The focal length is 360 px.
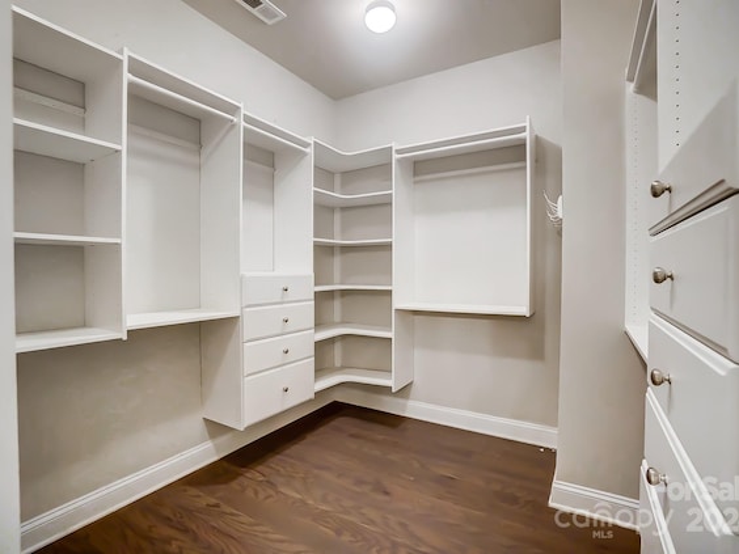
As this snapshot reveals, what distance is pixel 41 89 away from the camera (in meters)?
1.55

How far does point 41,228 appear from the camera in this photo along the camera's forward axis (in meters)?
1.55

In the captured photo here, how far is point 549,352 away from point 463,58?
7.36 ft

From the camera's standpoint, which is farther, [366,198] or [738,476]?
[366,198]

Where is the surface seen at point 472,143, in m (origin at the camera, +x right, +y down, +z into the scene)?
(0.71, -0.93, 2.49)

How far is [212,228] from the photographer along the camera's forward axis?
7.03ft

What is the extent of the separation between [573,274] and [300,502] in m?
1.79

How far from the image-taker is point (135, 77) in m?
1.65

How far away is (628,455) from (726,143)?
1.70 metres

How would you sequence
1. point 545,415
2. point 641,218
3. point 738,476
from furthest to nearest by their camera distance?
point 545,415, point 641,218, point 738,476

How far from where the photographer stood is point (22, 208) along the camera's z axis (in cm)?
150

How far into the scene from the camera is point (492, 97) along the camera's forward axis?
2698 mm

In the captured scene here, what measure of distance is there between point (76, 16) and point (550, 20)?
260cm

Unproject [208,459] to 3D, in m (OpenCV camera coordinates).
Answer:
(-1.00, 1.14, 2.24)

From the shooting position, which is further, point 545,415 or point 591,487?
point 545,415

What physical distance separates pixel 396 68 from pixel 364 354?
2378mm

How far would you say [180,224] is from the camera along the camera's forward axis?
6.93 ft

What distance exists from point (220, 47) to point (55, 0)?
882 mm

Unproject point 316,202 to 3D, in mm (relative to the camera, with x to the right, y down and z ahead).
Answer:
(-449, -633, 3038)

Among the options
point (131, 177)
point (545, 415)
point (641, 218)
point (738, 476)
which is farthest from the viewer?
point (545, 415)

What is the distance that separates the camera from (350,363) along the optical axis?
10.8 feet

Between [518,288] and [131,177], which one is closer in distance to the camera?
[131,177]

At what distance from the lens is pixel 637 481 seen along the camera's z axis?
5.40ft
